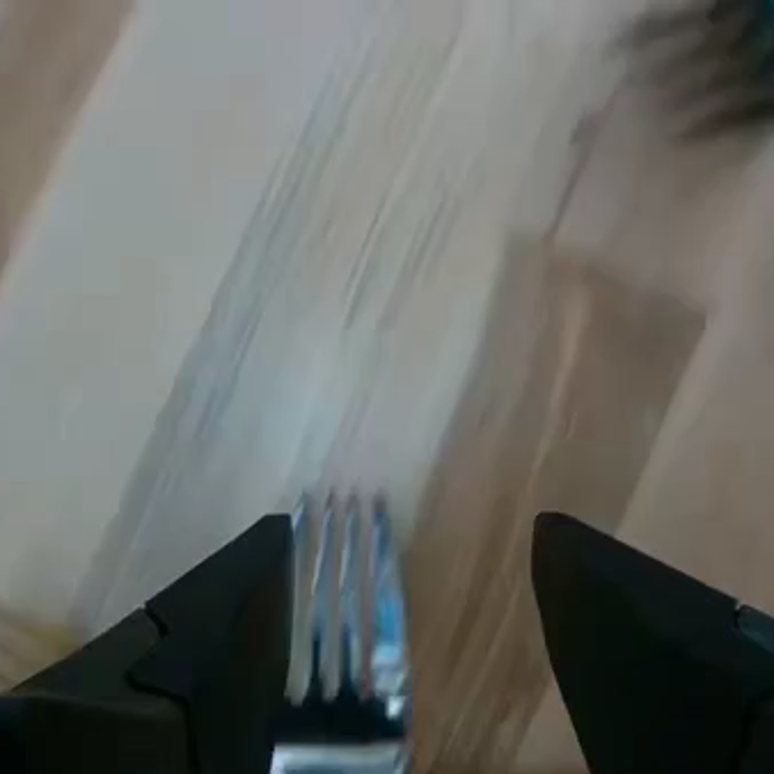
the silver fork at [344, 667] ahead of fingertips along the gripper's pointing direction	0.5 in
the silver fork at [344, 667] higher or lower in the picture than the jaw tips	lower
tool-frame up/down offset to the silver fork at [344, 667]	down: 1.3 in
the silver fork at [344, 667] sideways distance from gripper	left: 0.4 in
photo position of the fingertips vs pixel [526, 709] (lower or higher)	higher
